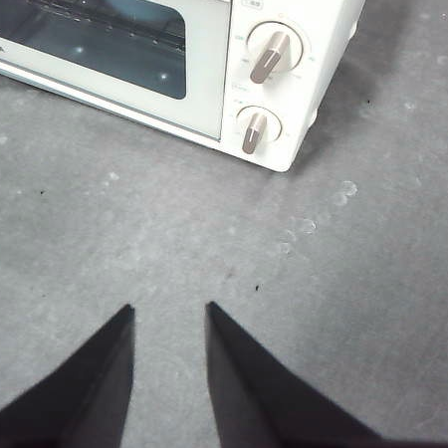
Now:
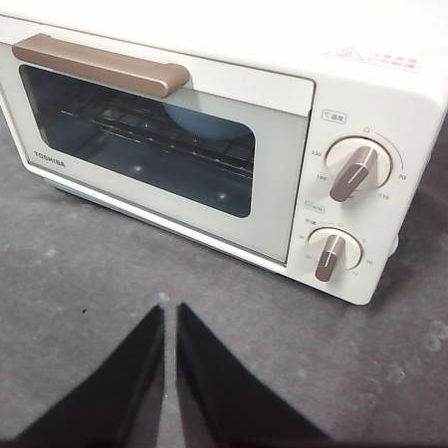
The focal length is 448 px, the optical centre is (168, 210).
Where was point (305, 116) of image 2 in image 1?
[227, 2]
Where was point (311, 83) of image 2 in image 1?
out of view
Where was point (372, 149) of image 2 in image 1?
[285, 34]
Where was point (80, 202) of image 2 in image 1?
[24, 88]
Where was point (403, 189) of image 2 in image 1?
[313, 70]
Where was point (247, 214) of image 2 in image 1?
[184, 96]
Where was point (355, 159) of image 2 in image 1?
[270, 44]
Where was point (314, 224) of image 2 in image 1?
[240, 103]
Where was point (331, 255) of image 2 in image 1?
[253, 131]
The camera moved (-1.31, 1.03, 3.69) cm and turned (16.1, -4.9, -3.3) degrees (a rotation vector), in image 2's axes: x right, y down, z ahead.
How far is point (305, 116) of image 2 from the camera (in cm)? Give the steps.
In image 1: (227, 2)
Lens distortion: small
Corrected for the turn = (227, 2) rotated by (-16.1, 4.9, 3.3) degrees = (268, 143)
Disparity in x = 268 - 305 = -37 px
Pixels from centre = 268 - 168 = 100 px
Depth = (focal length * move right - pixels from centre * move ahead) / disparity = (448 * (-1.31) - 100 * 3.69) / (-37) = (-586.88 - 369) / (-37) = -955.88 / (-37) = 25.8 cm
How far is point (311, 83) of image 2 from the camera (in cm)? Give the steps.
In image 1: out of view, so can't triangulate
Depth: about 24.7 cm
